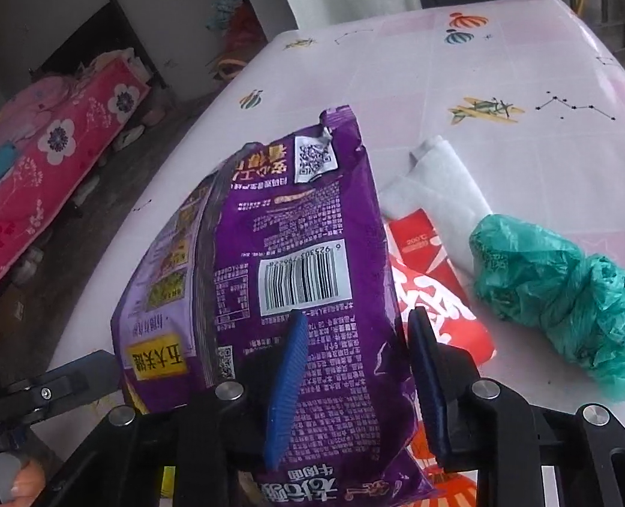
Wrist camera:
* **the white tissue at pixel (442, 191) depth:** 239 millimetres
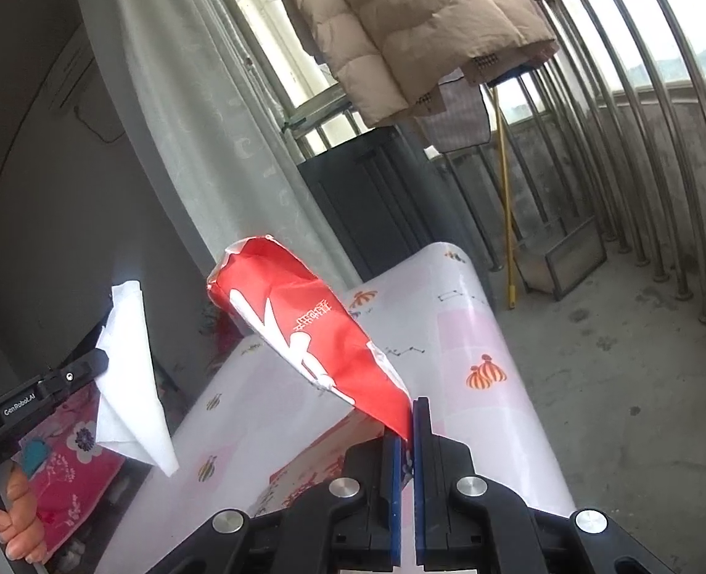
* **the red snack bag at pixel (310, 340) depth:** 94 millimetres
